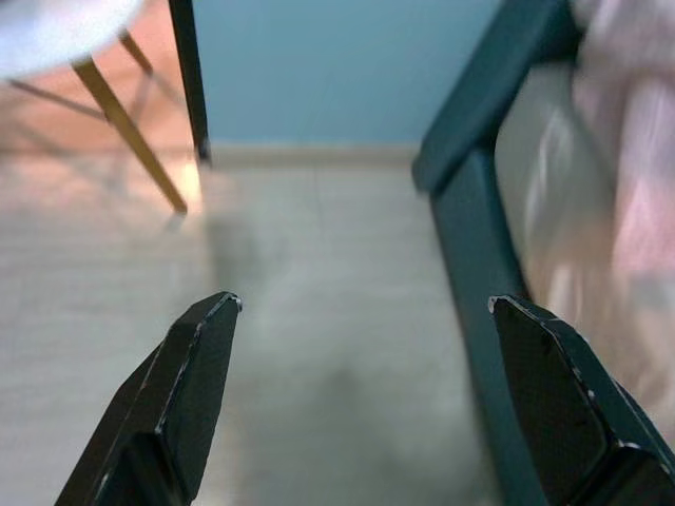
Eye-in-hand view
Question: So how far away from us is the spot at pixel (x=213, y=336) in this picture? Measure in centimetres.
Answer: ~9.1 cm

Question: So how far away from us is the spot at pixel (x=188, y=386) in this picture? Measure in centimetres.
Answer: ~7.5 cm

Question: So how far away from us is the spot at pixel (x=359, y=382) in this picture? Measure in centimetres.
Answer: ~80.5 cm

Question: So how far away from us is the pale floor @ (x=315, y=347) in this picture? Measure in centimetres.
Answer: ~81.6 cm

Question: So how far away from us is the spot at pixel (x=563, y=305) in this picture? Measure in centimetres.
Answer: ~53.3 cm

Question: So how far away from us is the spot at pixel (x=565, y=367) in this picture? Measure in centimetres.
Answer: ~7.6 cm

